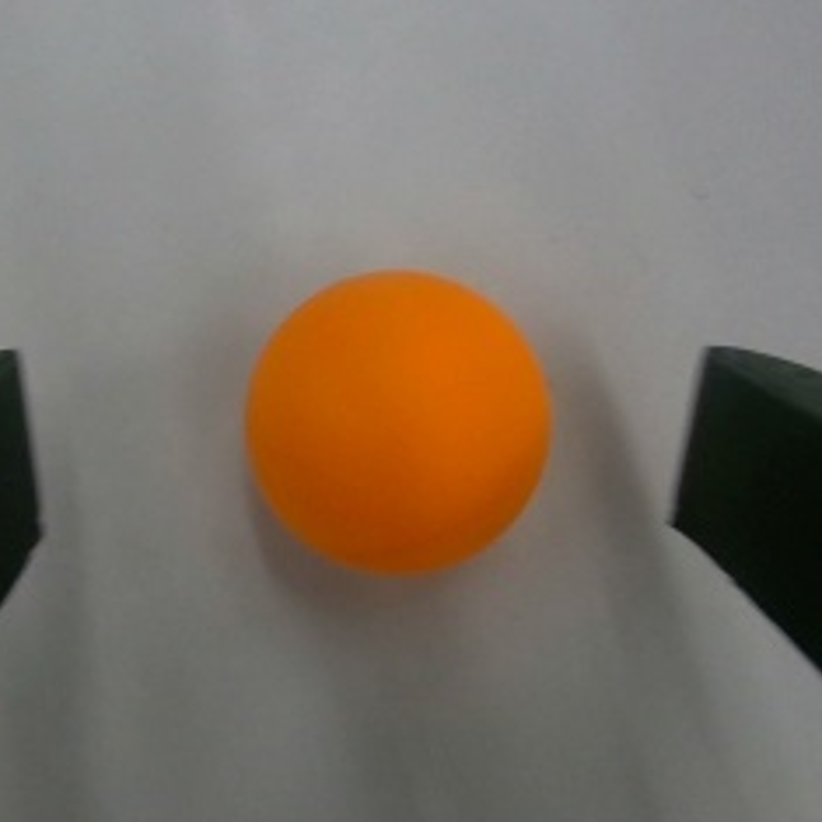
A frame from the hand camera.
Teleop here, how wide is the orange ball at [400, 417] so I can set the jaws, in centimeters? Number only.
3.8

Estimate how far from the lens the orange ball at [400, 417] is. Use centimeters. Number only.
8.7

